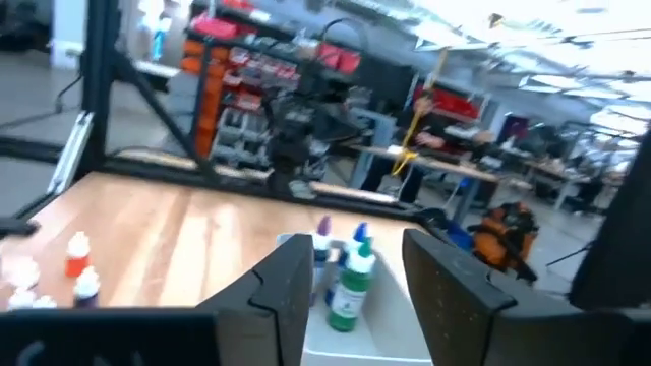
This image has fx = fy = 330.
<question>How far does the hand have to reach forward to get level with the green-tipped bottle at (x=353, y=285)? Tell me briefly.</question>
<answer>Close to 211 mm.</answer>
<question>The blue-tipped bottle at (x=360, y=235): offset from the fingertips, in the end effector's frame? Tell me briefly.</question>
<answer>Move 30 mm right, 141 mm down and 256 mm forward.</answer>
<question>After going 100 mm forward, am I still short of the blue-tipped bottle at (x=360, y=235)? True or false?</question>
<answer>True.</answer>
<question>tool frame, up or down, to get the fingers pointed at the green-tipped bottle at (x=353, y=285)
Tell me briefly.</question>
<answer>Move down.</answer>
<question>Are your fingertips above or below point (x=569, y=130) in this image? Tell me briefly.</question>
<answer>The fingertips appear below point (x=569, y=130) in the image.</answer>
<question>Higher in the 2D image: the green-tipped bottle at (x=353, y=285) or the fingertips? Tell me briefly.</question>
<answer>The fingertips are higher in the 2D image.</answer>
